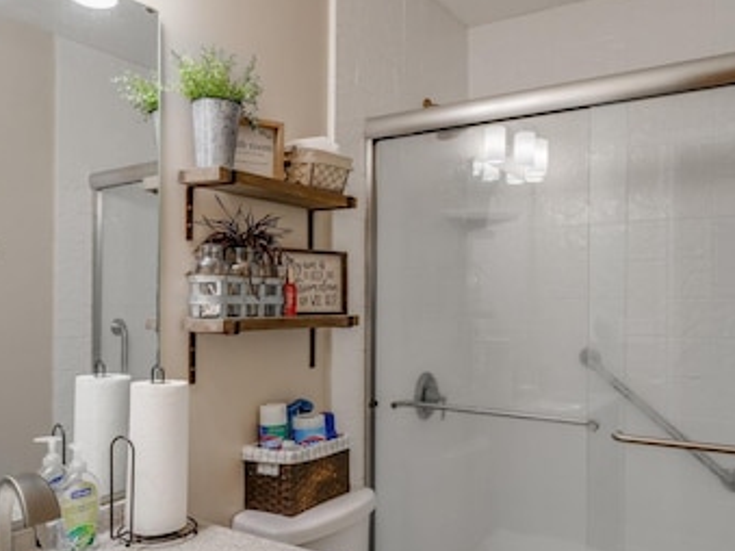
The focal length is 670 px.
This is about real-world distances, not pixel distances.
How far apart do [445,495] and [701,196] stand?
1103 mm

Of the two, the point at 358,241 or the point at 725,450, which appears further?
the point at 358,241

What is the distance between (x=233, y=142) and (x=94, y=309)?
1.55 feet

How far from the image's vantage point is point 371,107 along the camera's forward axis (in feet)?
7.10

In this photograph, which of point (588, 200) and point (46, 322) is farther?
point (588, 200)

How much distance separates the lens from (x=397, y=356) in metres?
2.10

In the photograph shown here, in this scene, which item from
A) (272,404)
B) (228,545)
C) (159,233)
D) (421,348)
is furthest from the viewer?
(421,348)

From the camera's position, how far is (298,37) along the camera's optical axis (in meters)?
1.90

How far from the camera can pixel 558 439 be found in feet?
6.05

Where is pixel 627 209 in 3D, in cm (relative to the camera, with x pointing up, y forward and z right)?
(17, 175, 67)

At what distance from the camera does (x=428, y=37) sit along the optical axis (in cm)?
250

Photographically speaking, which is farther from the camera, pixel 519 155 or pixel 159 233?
pixel 519 155

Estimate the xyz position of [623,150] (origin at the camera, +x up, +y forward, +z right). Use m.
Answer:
(0.32, 1.76, 0.66)

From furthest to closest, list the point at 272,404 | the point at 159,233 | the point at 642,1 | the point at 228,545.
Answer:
1. the point at 642,1
2. the point at 272,404
3. the point at 159,233
4. the point at 228,545

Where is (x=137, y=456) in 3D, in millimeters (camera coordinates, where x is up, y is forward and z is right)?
(-356, 1277, -451)

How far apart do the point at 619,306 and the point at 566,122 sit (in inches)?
20.2

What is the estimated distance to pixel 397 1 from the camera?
7.65 feet

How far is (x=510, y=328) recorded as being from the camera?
1928 mm

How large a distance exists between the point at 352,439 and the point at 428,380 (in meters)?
0.30

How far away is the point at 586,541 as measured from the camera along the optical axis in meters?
1.78

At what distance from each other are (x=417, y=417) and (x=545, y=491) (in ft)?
1.42

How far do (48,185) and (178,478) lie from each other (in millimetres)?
620

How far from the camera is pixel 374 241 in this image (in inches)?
83.5
